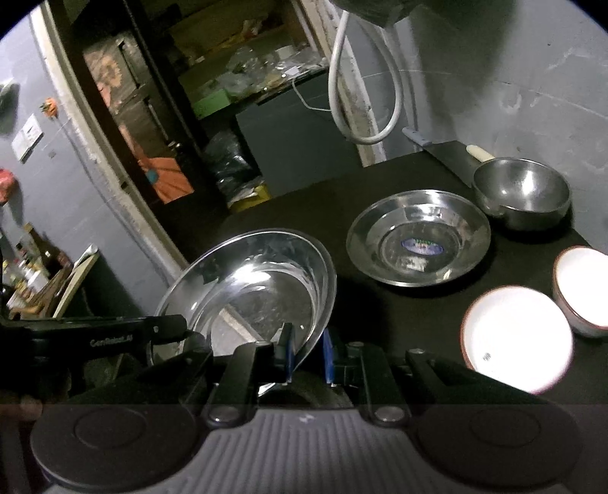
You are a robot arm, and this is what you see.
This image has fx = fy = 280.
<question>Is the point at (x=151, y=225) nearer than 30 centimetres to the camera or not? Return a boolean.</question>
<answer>False</answer>
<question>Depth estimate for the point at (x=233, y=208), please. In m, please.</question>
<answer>Approx. 1.641 metres</answer>
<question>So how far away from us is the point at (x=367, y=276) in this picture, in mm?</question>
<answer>Approx. 289 millimetres</answer>
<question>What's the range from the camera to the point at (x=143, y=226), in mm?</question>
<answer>Approx. 803 millimetres</answer>
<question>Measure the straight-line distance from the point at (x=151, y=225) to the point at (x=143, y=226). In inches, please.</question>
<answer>Approx. 1.2 inches</answer>
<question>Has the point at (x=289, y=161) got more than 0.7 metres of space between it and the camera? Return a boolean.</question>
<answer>True</answer>
